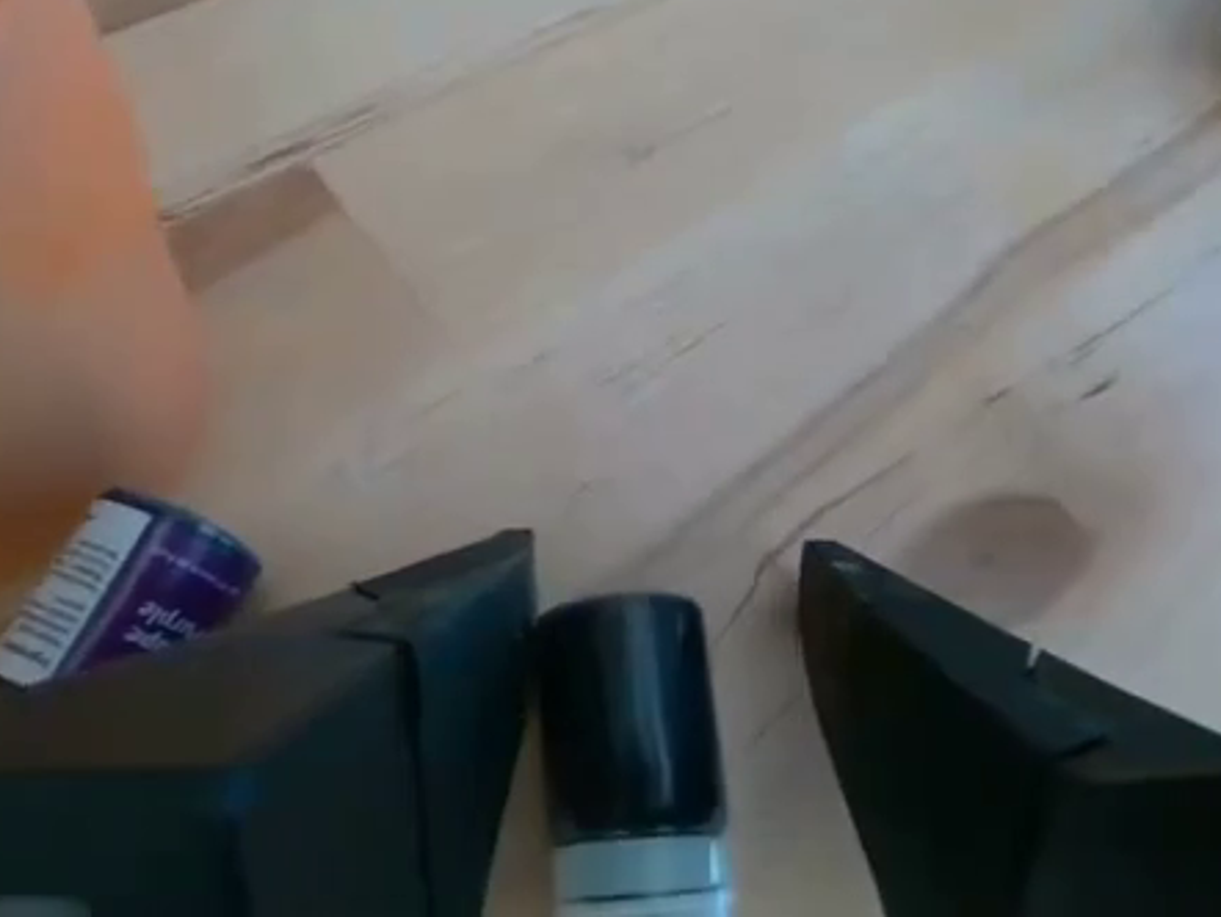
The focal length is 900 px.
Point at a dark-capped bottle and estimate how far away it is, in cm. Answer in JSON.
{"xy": [622, 749], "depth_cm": 8.5}
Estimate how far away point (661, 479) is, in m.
0.099
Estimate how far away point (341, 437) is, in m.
0.098
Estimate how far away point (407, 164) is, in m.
0.114
